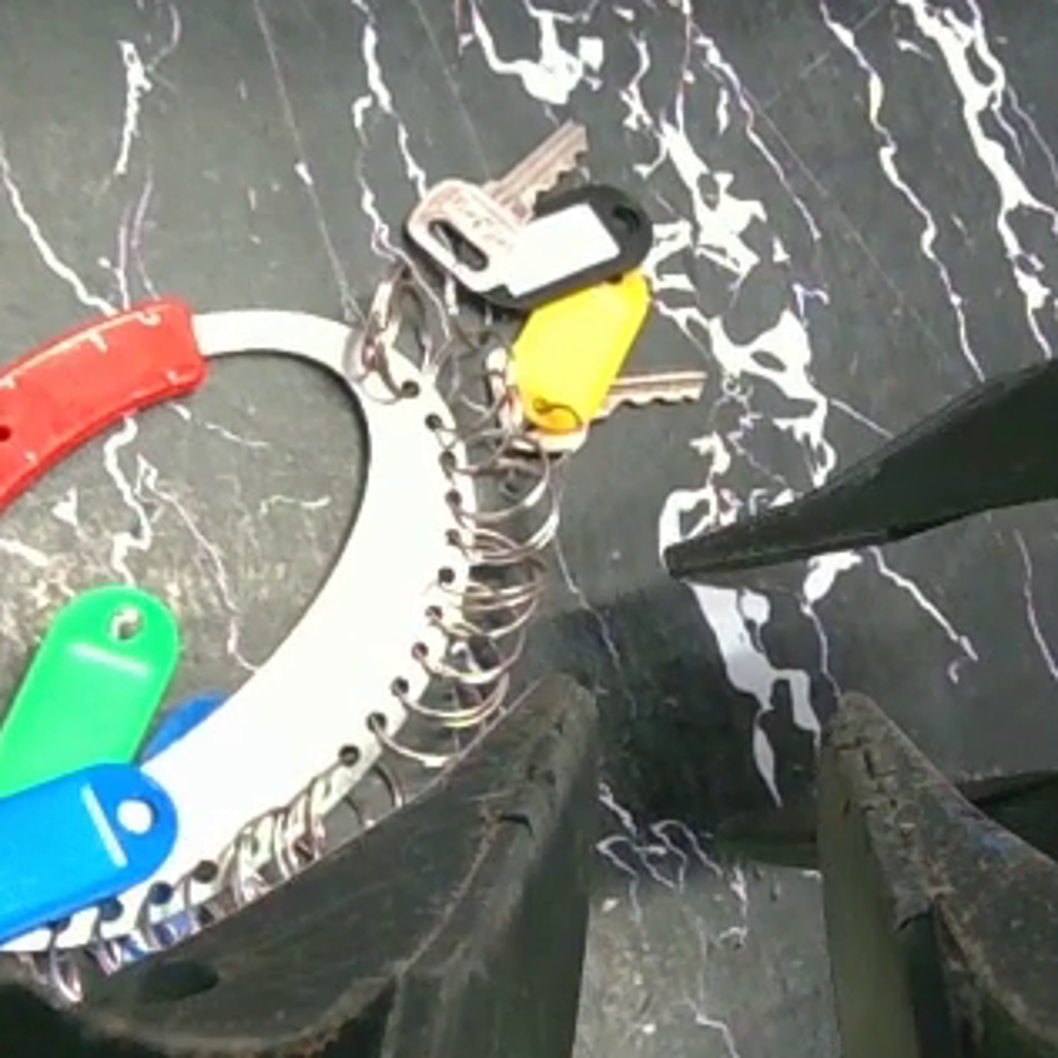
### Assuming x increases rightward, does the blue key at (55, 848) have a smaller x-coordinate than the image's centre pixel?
Yes.

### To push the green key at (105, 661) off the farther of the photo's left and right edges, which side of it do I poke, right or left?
Left.

